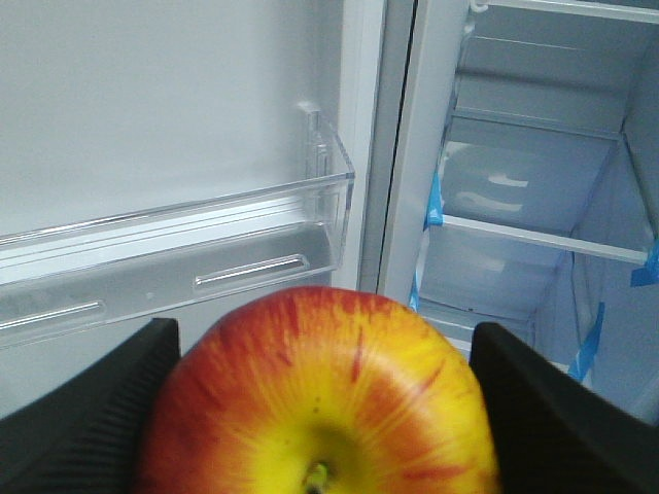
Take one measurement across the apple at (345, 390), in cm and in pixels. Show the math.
Real span ≈ 6.2 cm
Opposite edges: (161, 390), (480, 390)
Apparent span = 480 - 161 = 319 px
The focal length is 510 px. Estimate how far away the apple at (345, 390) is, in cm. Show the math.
Depth = focal length · real span / apparent span = 510 · 6.2 / 319 = 9.9 cm
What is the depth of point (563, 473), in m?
0.078
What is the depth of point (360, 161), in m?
0.391
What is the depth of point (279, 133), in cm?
37.0
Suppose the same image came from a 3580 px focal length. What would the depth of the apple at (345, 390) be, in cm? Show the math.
Depth = focal length · real span / apparent span = 3580 · 6.2 / 319 = 69.6 cm
